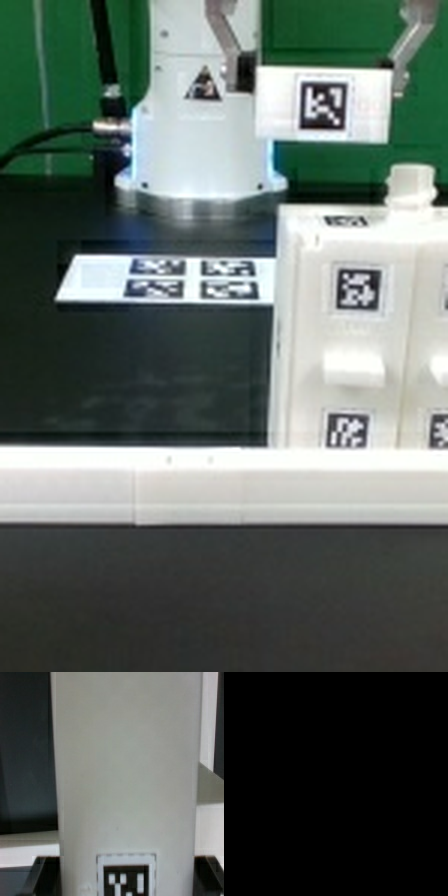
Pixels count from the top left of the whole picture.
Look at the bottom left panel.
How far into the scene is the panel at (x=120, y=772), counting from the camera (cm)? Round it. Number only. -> 7
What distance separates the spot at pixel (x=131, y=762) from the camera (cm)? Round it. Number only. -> 6
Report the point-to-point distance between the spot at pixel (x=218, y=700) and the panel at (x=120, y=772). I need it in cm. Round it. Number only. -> 25
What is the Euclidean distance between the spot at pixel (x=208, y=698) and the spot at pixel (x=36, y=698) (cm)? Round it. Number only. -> 27
